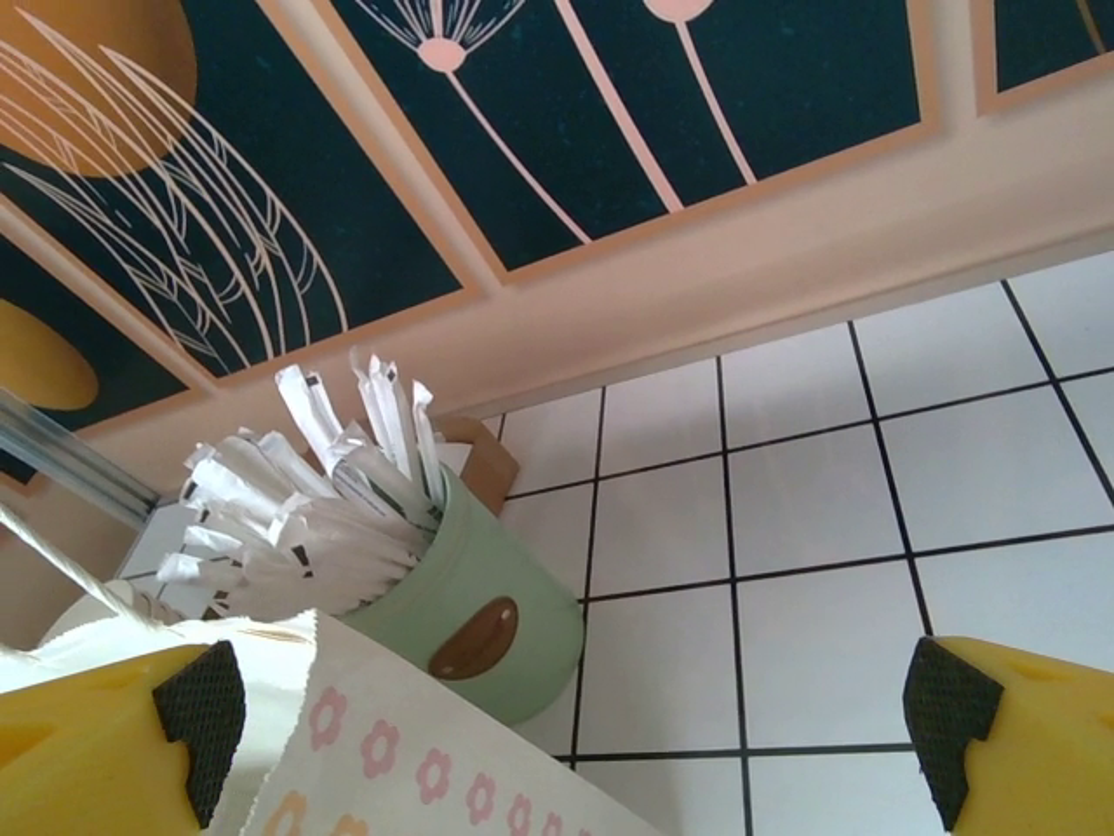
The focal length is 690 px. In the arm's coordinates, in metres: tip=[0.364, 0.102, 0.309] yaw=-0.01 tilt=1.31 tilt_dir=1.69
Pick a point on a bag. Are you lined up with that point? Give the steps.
Bag: at (437, 751)
Spot straight below the gripper: below the picture
Error right in the picture: about -0.085 m
Error up in the picture: about 0.035 m
Picture right, in the arm's axes = (cos(yaw), sin(yaw)) = (cos(-0.01), sin(-0.01)) = (1.000, -0.010)
Picture up, in the arm's axes = (-sin(yaw), cos(yaw)) = (0.010, 1.000)
Move = error right * picture right + error up * picture up = -0.085 * (1.000, -0.010) + 0.035 * (0.010, 1.000) = (-0.085, 0.036) m
Target = tip + move = (0.364, 0.102) + (-0.085, 0.036) = (0.279, 0.138) m
Distance to move = sqrt((-0.085)^2 + 0.036^2) = 0.092 m
Lined up (within 0.02 m)? 0.092 >= 0.02, so no
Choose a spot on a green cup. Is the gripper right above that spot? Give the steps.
Green cup: at (479, 636)
Spot straight below the gripper: below the picture
Error right in the picture: about -0.152 m
Error up in the picture: about 0.147 m
Picture right, in the arm's axes = (cos(yaw), sin(yaw)) = (cos(-0.01), sin(-0.01)) = (1.000, -0.010)
Picture up, in the arm's axes = (-sin(yaw), cos(yaw)) = (0.010, 1.000)
Move = error right * picture right + error up * picture up = -0.152 * (1.000, -0.010) + 0.147 * (0.010, 1.000) = (-0.151, 0.149) m
Target = tip + move = (0.364, 0.102) + (-0.151, 0.149) = (0.213, 0.251) m
Distance to move = sqrt((-0.151)^2 + 0.149^2) = 0.212 m
Lined up (within 0.02 m)? 0.212 >= 0.02, so no
